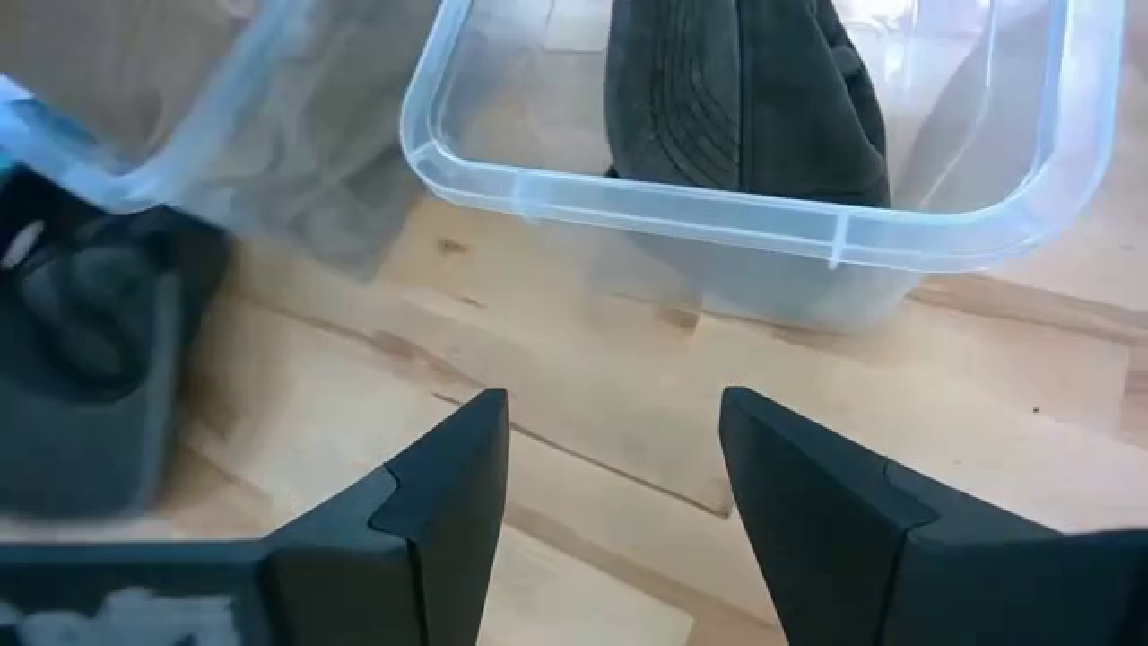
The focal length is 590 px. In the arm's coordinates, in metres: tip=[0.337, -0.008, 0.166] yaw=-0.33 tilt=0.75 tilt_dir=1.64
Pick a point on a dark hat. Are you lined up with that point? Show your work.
Dark hat: pixel (743, 90)
Where the gripper would land, going straight down: (725, 479)
Gap right in the image ≈ 0.027 m
Gap up in the image ≈ 0.130 m
Image right, in the arm's axes = (cos(yaw), sin(yaw)) = (cos(-0.33), sin(-0.33)) = (0.946, -0.324)
Image up, in the arm's axes = (-sin(yaw), cos(yaw)) = (0.324, 0.946)
Move = gap right * image right + gap up * image up = 0.027 * (0.946, -0.324) + 0.130 * (0.324, 0.946) = (0.068, 0.114) m
Target = tip + move = (0.337, -0.008) + (0.068, 0.114) = (0.405, 0.106) m
Length of the move = sqrt(0.068^2 + 0.114^2) = 0.133 m
Lined up (within 0.02 m)? 0.133 >= 0.02, so no
